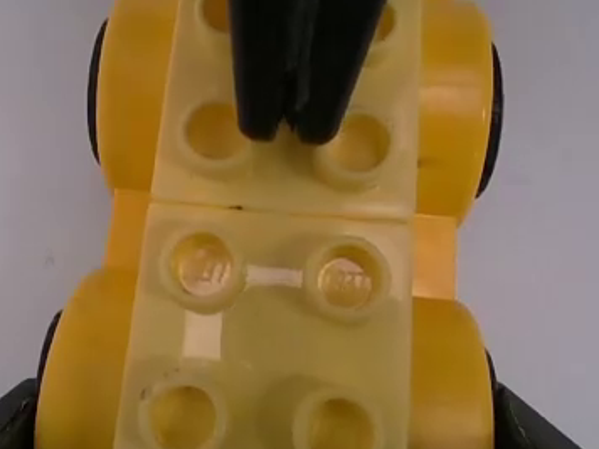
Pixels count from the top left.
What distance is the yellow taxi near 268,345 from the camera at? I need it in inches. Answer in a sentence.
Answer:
The yellow taxi near 268,345 is at a depth of 2.8 inches.
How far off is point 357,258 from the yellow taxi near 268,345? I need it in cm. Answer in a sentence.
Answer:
Point 357,258 lies at a distance from the yellow taxi near 268,345 of about 1.4 centimeters.
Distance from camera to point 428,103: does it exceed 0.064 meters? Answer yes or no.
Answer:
yes
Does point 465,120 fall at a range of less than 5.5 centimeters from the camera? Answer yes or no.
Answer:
no
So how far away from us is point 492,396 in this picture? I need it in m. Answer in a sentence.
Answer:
In camera coordinates, point 492,396 has a depth of 0.087 meters.
